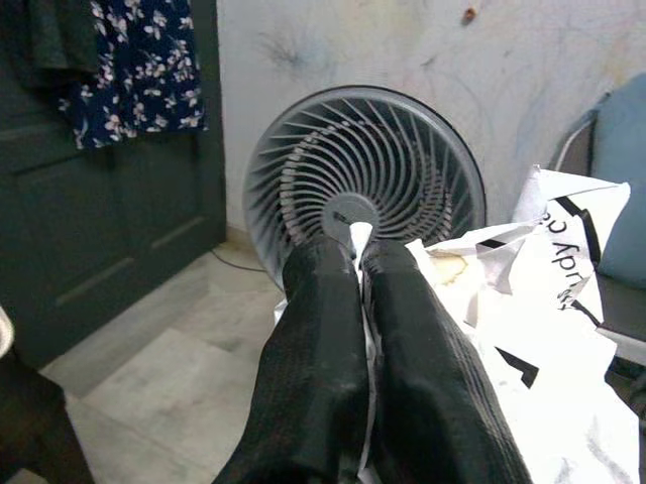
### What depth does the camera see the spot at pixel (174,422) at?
around 92.2 centimeters

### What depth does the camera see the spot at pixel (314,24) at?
around 111.1 centimeters

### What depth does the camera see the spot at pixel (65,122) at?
around 91.2 centimeters

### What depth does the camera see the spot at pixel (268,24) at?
around 116.3 centimeters

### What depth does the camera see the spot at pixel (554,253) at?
around 10.8 centimeters

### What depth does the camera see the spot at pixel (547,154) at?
around 100.2 centimeters

